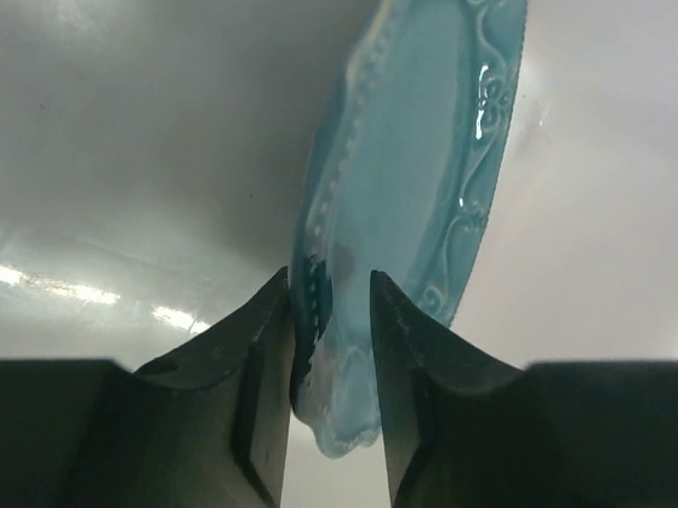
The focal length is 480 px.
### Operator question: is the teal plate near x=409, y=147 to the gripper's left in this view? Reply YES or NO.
NO

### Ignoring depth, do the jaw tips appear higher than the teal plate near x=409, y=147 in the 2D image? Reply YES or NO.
NO

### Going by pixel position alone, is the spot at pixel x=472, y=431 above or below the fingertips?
below

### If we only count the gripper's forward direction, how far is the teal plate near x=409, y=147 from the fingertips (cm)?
7.0

